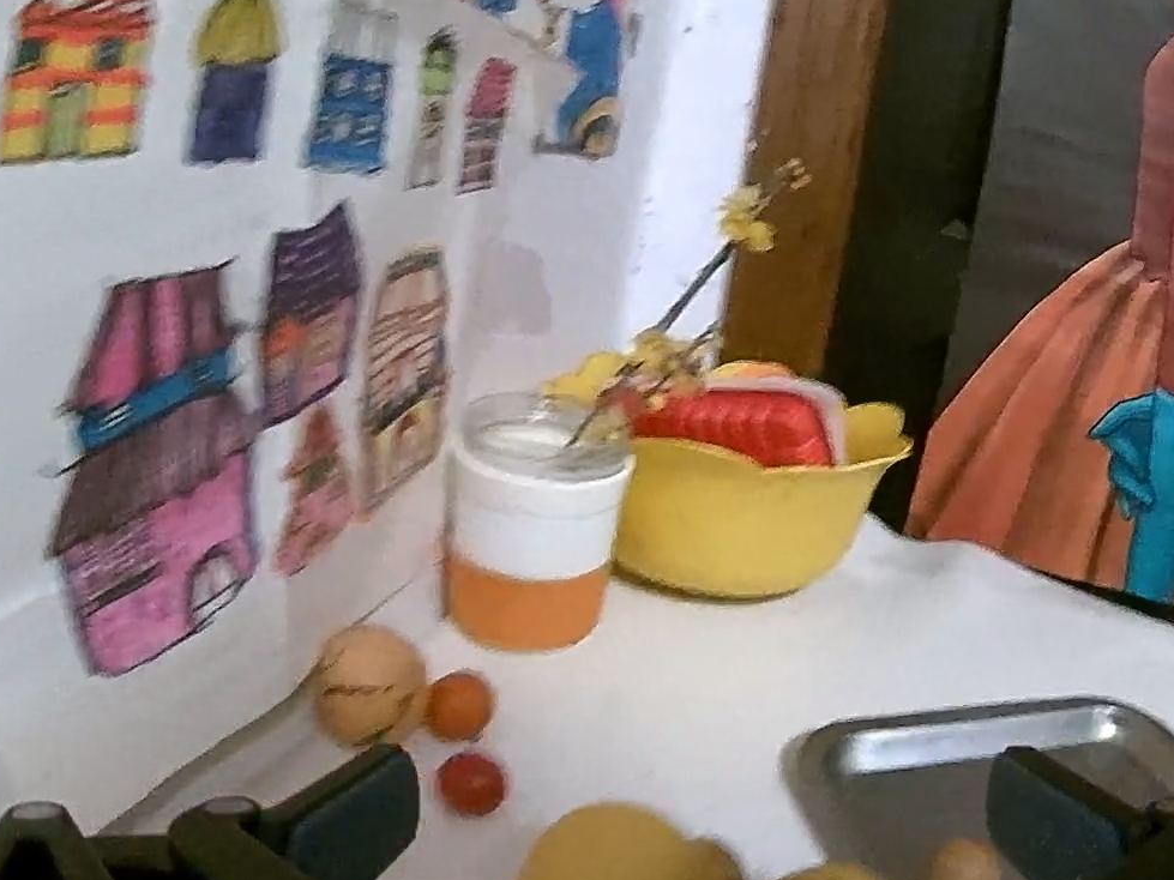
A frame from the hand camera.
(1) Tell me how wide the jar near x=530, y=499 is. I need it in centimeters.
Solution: 7.7 cm.
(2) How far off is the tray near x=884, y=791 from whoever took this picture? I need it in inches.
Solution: 14.4 in.
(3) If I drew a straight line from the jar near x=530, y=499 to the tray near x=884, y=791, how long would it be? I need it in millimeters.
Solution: 199 mm.
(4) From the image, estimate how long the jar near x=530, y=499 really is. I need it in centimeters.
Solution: 12.3 cm.
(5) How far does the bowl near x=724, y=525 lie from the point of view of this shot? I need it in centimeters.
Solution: 46.3 cm.
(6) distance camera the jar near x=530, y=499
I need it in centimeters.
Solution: 38.4 cm.
